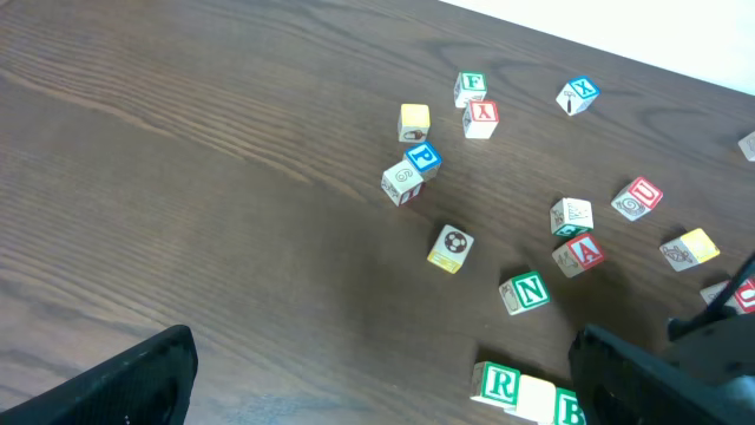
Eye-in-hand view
Q1. Would a 1cm slot accommodate the plain-sided block @ 452,247 widthwise?
A1. No

Q2. Calculate the distance from the yellow-topped block @ 703,249 to the plain-sided block @ 452,247. Use centimetres.
A2. 25.5cm

Q3. will need to grip the pale block @ 402,181, how wide is it
Use centimetres.
A3. 3.7cm

Q4. Estimate the camera's range to the yellow-topped block @ 703,249. Use centimetres.
A4. 37.6cm

